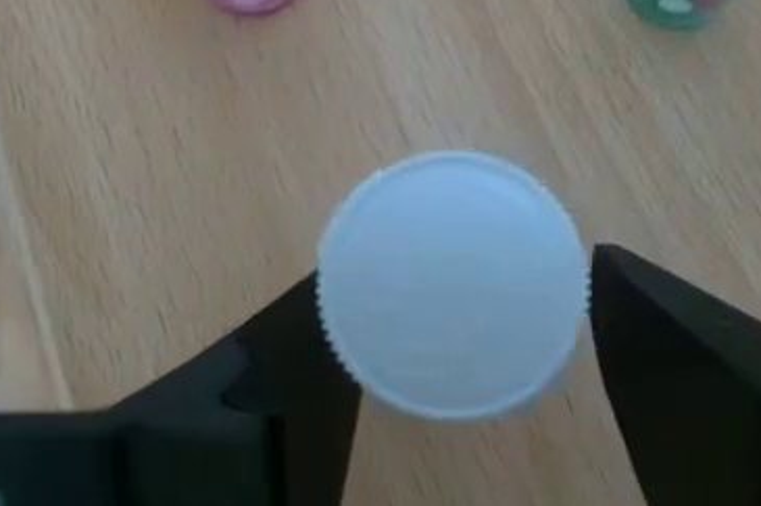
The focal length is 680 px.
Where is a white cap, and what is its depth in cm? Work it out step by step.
Pixel: (453, 265)
Opposite edges: (317, 286), (588, 286)
Span in the image = 588 - 317 = 271 px
True span ≈ 2.6 cm
Distance from the camera = focal length × true span / span in the image = 680 × 2.6 / 271 = 6.5 cm
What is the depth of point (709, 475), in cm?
7.0
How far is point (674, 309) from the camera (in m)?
0.08
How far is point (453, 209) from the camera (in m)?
0.07
